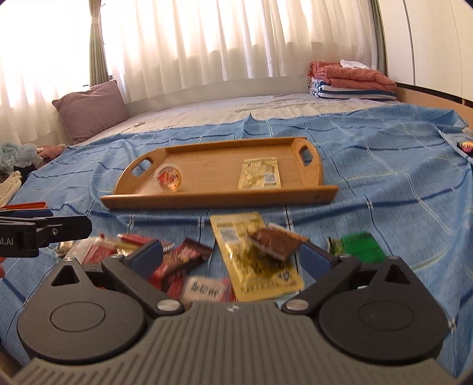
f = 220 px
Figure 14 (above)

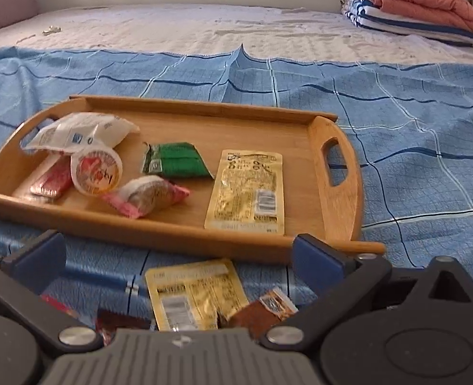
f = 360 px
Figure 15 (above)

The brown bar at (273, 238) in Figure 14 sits 21.2 centimetres from the camera.
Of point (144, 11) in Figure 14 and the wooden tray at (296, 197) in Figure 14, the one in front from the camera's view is the wooden tray at (296, 197) in Figure 14.
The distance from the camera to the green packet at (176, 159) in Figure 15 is 33.4 centimetres.
